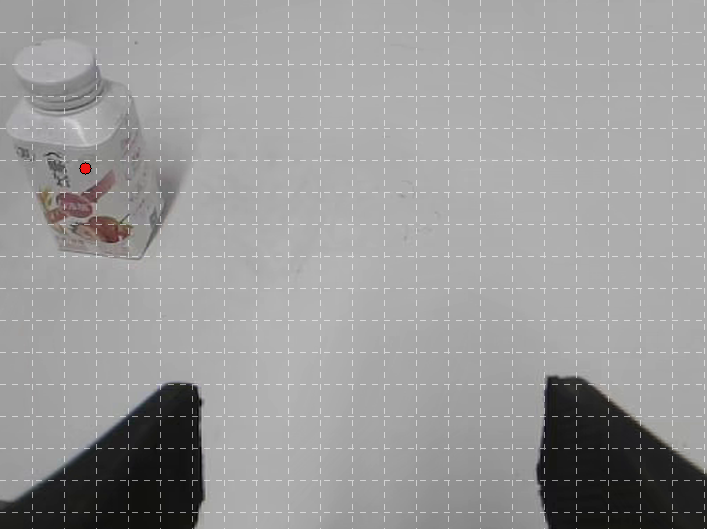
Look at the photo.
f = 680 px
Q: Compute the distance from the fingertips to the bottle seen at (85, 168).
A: 31.3 centimetres
